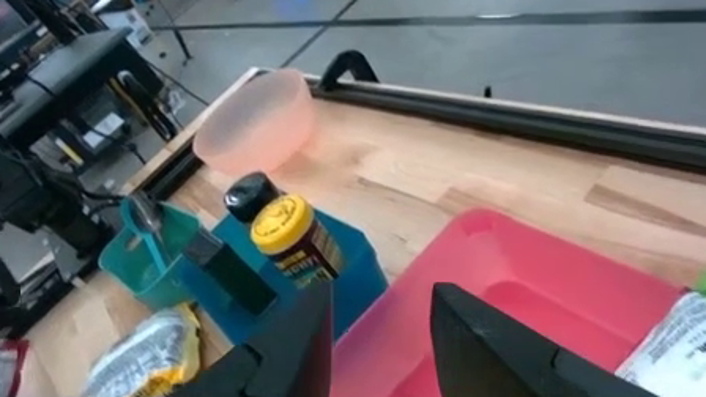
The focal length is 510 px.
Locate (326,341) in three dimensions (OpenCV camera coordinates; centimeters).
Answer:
(-0.5, 2.6, 9.3)

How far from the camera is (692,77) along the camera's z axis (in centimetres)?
163.5

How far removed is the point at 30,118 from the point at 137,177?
41.6cm

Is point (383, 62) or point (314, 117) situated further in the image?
point (383, 62)

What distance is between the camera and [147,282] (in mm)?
612

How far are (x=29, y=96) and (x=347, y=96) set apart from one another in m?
0.889

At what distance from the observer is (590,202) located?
1.284ft

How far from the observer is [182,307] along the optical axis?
51.3cm

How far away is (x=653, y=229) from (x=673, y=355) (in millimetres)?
164

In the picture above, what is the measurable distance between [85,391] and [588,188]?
470mm

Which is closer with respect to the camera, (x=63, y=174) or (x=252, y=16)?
(x=63, y=174)

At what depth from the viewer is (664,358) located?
213mm

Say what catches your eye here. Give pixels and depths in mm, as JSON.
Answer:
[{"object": "bin", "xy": [560, 295], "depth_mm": 342}]

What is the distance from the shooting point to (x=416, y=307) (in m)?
0.351

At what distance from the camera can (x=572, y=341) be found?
323 millimetres

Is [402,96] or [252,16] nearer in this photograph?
[402,96]

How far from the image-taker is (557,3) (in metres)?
2.347

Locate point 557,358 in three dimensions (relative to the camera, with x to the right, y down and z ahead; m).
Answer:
(0.028, 0.022, 0.070)
